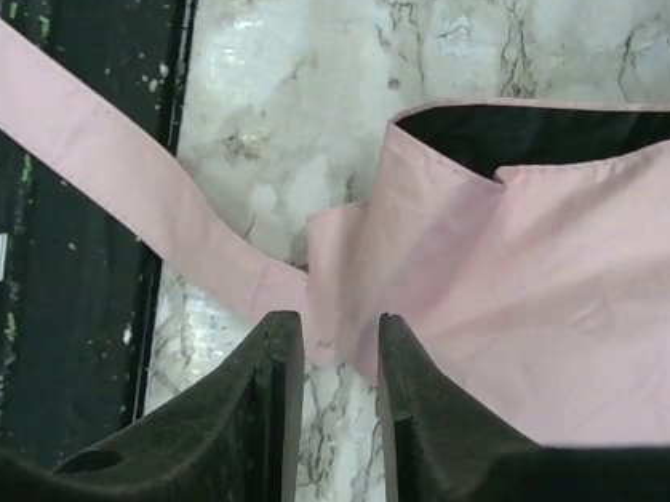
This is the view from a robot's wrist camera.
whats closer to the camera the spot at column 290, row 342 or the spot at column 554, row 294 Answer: The spot at column 290, row 342
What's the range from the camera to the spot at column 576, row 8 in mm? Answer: 230 mm
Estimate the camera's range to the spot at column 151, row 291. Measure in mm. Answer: 245 mm
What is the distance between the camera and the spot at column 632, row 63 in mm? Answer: 231 mm
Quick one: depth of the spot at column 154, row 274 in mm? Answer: 245 mm
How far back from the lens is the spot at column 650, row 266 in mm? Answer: 218 mm
